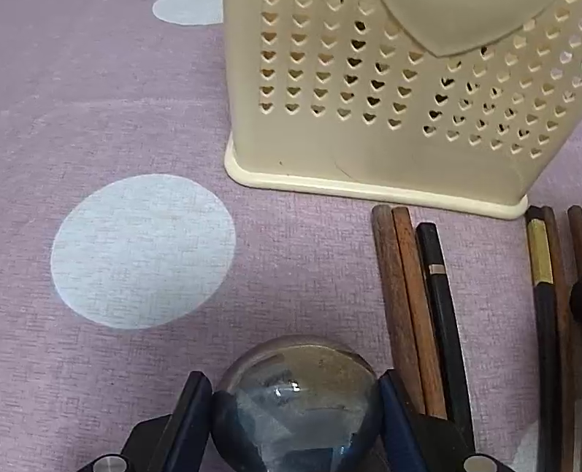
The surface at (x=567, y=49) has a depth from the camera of 0.112 m.
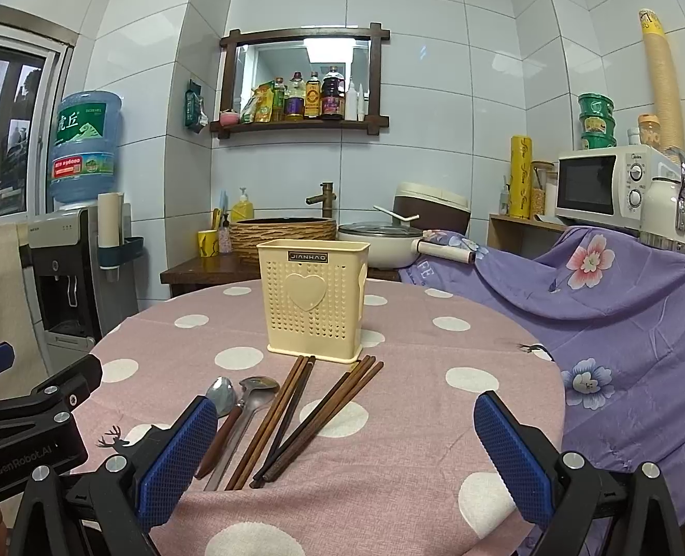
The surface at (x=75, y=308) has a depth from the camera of 0.770 m.
